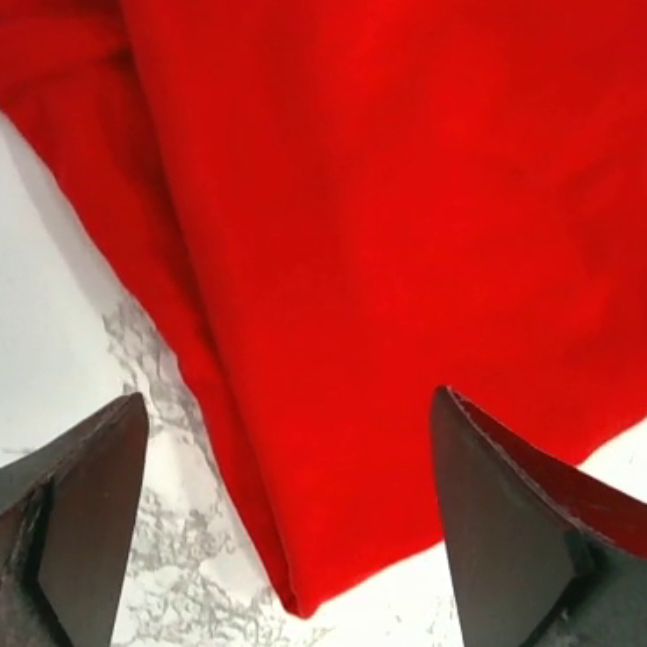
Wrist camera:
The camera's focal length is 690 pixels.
What advance is still needed to bring the fingertips level with the red cloth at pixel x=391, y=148? Give it in cm.
Answer:
9.0
With a tolerance of 2 centimeters, is the gripper pointed at the red cloth?
Answer:
No.
